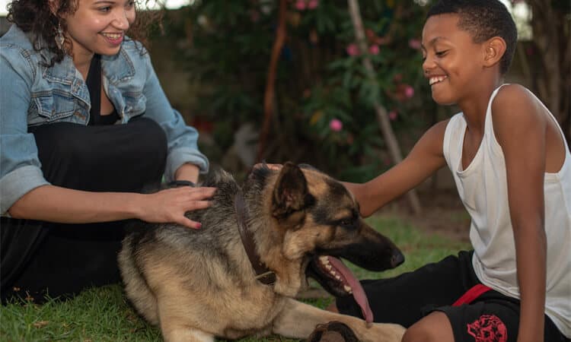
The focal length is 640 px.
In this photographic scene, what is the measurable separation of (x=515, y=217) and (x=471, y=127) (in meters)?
0.62

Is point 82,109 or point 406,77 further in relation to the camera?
point 406,77

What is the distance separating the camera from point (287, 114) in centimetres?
793

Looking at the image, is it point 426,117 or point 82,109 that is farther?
point 426,117

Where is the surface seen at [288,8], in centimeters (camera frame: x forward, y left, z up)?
(718, -3, 181)

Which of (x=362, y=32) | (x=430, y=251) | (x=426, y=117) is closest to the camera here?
(x=430, y=251)

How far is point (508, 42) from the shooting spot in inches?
116

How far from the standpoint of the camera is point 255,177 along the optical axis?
3.13m

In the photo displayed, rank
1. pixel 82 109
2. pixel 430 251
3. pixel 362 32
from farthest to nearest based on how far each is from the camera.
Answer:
pixel 362 32 > pixel 430 251 > pixel 82 109

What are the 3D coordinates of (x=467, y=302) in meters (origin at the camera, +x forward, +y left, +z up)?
(3.09, -0.87, -0.63)

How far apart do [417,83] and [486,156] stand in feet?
12.8

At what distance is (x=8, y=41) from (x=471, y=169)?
241 cm

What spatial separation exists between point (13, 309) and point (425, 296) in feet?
7.16

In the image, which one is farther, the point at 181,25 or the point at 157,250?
the point at 181,25

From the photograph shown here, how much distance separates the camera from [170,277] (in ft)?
10.1

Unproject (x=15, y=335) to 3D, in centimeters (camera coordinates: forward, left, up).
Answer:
(303, 127, -78)

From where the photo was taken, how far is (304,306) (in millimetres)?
3455

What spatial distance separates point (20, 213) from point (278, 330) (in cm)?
141

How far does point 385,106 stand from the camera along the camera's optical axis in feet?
22.2

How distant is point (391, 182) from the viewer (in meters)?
3.59

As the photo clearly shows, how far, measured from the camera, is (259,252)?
2980 millimetres

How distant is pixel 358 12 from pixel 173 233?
167 inches

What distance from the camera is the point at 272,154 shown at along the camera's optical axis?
27.1 ft
